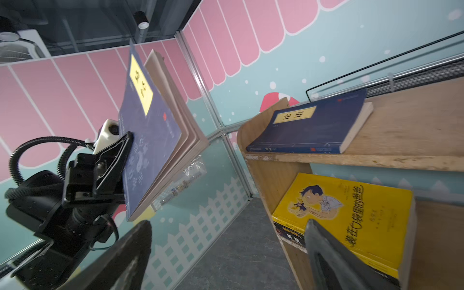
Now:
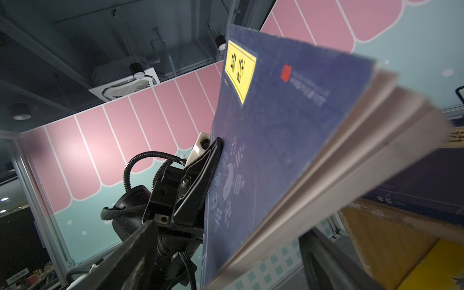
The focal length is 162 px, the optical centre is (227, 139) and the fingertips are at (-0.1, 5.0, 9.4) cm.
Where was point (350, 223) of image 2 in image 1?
[253, 171]
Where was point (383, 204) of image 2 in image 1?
[267, 152]
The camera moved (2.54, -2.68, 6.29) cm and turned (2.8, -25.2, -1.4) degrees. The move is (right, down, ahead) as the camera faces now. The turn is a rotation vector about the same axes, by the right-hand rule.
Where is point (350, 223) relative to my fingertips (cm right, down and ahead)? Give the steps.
In image 1: (253, 171)
Lens distortion: small, but non-square pixels can throw off triangulation
Depth ≈ 23.3 cm
Right of the camera ≈ 17.7 cm
Down from the camera ≈ 11.4 cm
Offset = (right, down, depth) − fingertips = (17.7, 11.4, 23.3) − (-0.1, 5.0, 9.4) = (17.8, 6.4, 13.9) cm
Would closing now pinch that exact spot? no
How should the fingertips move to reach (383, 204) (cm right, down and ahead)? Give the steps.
In image 1: (267, 152)
Lens distortion: small
Corrected for the turn = (267, 152) rotated by (-2.8, 25.2, 1.4) degrees = (359, 167)
Shift in y = 167 − 204 = -37 px
Pixels from centre = 167 − 139 = 28 px
Depth = (focal length × move down − pixels from centre × move ahead) ÷ shift = (162 × (-2.68) − 28 × 6.29) ÷ (-37) = (-434.16 − 176.12) ÷ (-37) = -610.28 ÷ (-37) = 16.5 cm
Right of the camera ≈ 15.9 cm
Down from the camera ≈ 6.2 cm
Offset = (right, down, depth) − fingertips = (15.9, 6.2, 16.5) − (-0.1, 5.0, 9.4) = (16.0, 1.2, 7.1) cm
Would closing now pinch that exact spot? no
